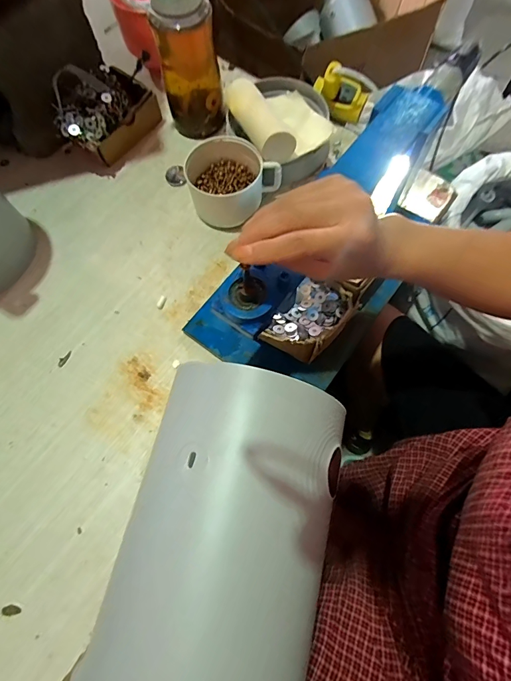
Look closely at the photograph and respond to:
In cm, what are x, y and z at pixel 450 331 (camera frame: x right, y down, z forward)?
(35.8, -1.6, 70.3)

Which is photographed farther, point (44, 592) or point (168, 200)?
point (168, 200)

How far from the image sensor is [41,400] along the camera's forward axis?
0.507 meters

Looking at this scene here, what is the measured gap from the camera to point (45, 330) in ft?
1.775

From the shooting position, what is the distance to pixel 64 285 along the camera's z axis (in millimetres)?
566

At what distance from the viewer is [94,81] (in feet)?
1.917

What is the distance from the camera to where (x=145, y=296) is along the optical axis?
0.556 m

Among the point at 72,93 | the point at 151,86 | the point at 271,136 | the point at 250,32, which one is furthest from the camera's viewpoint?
the point at 250,32

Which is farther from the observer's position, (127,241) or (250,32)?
(250,32)

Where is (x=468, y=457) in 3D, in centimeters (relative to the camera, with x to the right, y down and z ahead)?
(27.5, 15.1, 49.4)

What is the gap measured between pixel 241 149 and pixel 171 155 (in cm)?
14.7

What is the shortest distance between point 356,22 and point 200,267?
117.4 centimetres

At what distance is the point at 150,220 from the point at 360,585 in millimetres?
585

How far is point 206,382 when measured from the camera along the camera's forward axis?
296 mm

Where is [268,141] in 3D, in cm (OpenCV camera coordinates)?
(1.8, -27.3, 52.3)

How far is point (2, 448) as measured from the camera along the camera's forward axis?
48.8 centimetres

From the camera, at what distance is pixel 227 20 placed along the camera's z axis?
89.1 cm

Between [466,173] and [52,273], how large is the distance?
28.38 inches

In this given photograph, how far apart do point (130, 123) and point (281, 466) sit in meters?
0.606

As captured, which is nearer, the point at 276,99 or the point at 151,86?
the point at 276,99

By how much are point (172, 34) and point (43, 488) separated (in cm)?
61.2

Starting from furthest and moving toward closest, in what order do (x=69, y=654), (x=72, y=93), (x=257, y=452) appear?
(x=72, y=93), (x=69, y=654), (x=257, y=452)

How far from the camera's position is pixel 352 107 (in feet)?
2.059
